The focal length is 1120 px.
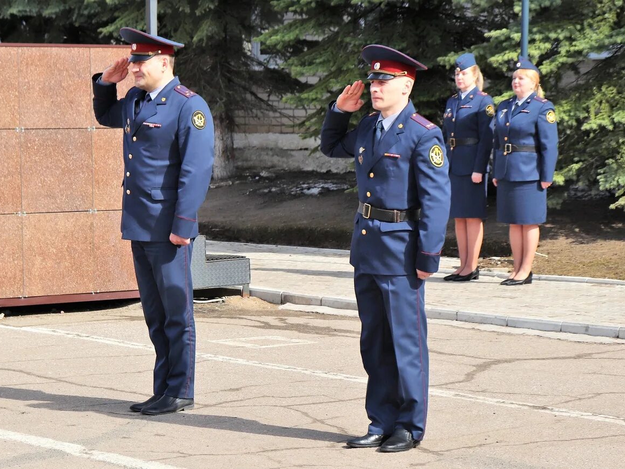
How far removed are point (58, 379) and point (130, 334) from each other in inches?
70.1

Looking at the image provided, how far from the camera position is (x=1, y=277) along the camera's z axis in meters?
9.88

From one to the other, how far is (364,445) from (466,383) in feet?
5.72

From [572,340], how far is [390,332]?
369cm

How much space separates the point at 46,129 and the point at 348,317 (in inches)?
125

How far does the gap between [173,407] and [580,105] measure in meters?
8.80

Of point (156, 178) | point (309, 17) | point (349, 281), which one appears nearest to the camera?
point (156, 178)

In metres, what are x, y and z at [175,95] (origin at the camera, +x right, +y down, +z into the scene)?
(-0.77, -0.79, 6.31)

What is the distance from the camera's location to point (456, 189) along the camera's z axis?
38.8 feet

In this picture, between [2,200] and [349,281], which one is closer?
[2,200]

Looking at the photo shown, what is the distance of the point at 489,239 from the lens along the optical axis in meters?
14.3

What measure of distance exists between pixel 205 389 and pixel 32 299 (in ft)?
11.7

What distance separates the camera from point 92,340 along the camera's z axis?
343 inches

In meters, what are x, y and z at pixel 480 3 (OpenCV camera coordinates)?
(2.11, -2.90, 14.00)

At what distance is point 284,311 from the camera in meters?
10.6

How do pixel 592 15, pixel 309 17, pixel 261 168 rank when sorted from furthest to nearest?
1. pixel 261 168
2. pixel 309 17
3. pixel 592 15

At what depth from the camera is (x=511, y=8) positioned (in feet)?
47.5

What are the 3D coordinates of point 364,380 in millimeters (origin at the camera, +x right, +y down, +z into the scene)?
(336, 946, 7222)

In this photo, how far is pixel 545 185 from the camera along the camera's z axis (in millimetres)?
11120

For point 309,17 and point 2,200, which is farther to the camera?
point 309,17

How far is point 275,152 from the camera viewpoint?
76.8 feet

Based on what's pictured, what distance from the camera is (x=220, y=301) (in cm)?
1100

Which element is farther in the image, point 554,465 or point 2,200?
point 2,200
